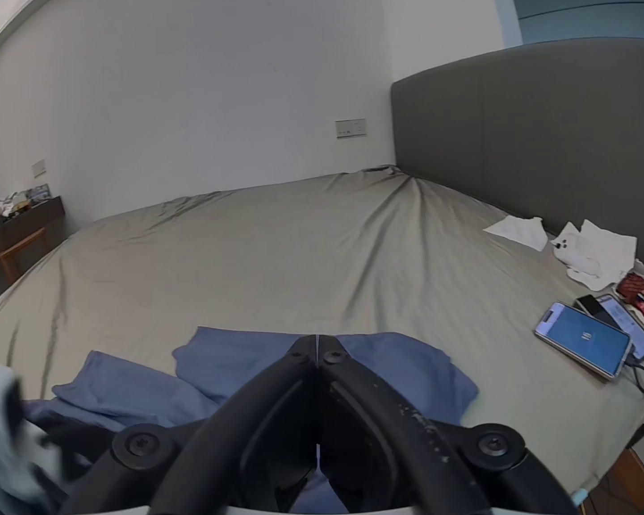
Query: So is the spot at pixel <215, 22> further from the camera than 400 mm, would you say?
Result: Yes
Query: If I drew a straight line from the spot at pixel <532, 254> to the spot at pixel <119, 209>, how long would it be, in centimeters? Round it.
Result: 193 cm
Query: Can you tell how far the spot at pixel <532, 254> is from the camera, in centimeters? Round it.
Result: 44 cm
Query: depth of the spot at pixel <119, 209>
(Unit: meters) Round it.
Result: 1.24 m
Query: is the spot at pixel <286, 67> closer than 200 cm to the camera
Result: Yes
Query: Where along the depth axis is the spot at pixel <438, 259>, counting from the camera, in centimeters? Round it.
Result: 49 cm
